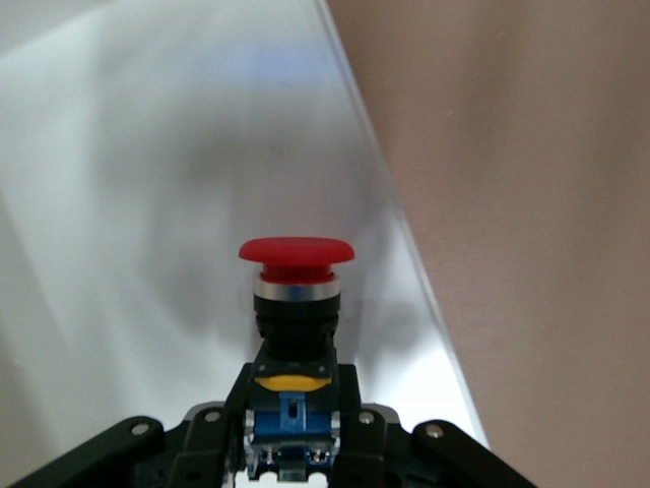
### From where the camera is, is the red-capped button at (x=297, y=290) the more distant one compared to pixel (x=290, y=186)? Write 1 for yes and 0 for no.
0

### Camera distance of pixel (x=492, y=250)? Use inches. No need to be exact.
Around 12 in

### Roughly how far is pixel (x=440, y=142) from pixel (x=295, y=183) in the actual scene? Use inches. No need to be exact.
Around 6 in

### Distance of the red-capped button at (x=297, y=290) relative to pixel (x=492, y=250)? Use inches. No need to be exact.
Around 8 in

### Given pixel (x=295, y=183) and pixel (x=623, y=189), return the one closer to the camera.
Pixel (x=295, y=183)

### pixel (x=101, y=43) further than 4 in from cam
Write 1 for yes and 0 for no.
1

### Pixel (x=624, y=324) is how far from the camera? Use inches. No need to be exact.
Around 11 in

